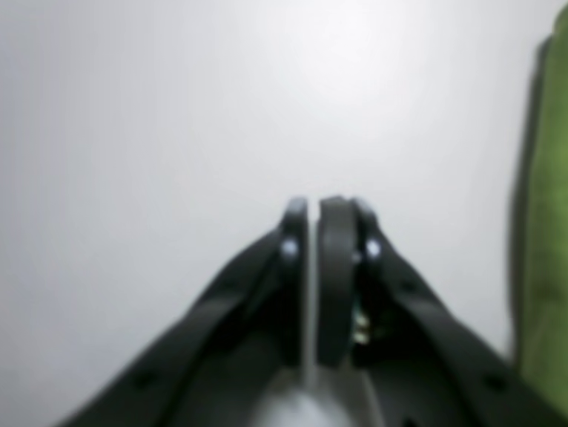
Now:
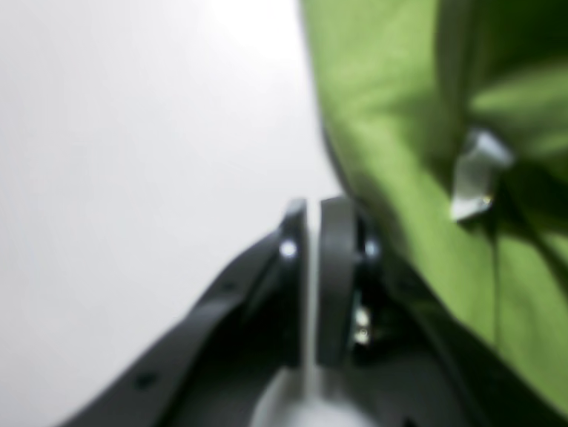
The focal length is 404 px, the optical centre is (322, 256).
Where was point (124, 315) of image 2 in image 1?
hidden
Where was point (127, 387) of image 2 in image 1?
on the gripper
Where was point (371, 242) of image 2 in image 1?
on the gripper
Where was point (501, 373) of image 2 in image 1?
on the gripper
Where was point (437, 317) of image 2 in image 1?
on the gripper
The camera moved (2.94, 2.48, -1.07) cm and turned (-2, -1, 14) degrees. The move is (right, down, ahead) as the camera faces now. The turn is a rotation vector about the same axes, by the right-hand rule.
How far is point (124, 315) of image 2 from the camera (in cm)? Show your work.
Same point in image 1: hidden, so can't triangulate
Estimated depth ≈ 12.8 cm
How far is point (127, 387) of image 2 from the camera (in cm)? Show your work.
Same point in image 1: it moves with the camera, so can't triangulate
Estimated depth ≈ 6.1 cm
